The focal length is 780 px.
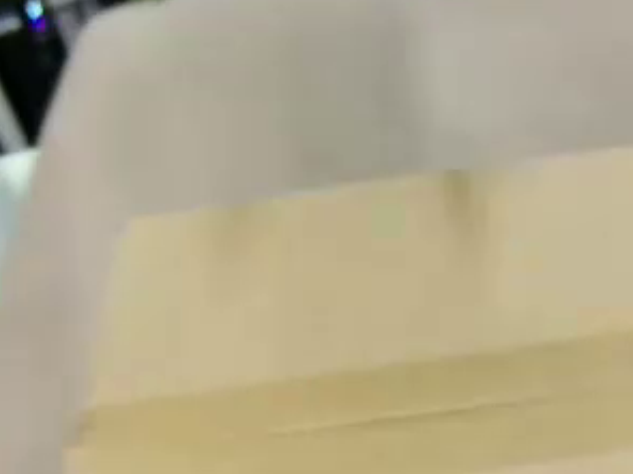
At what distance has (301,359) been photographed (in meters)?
0.290

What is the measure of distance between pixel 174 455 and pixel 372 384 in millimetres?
76

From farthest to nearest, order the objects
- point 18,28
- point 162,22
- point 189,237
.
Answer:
point 18,28
point 162,22
point 189,237

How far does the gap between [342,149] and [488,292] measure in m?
0.261

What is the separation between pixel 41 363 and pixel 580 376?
327 mm

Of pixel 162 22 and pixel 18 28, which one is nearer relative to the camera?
pixel 162 22

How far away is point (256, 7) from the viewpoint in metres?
0.736

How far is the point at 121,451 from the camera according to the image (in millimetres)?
279

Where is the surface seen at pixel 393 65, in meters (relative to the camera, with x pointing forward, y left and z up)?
(0.599, -0.058, 0.135)

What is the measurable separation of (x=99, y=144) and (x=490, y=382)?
43.3cm

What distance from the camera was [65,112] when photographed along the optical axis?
650 mm

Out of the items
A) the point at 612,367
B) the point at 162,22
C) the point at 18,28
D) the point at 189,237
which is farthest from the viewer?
the point at 18,28

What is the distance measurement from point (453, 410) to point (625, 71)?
1.198 ft

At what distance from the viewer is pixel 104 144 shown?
0.604 m

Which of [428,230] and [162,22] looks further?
[162,22]

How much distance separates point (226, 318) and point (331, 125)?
0.276m

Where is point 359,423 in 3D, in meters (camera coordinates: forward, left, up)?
(0.262, -0.014, -0.064)

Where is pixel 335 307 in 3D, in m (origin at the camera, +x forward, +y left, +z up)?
(0.303, -0.007, -0.027)

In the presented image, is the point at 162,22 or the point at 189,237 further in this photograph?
the point at 162,22

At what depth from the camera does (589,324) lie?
269 millimetres

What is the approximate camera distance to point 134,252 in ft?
1.167

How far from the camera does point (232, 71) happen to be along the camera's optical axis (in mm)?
652

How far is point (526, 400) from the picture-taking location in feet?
0.828
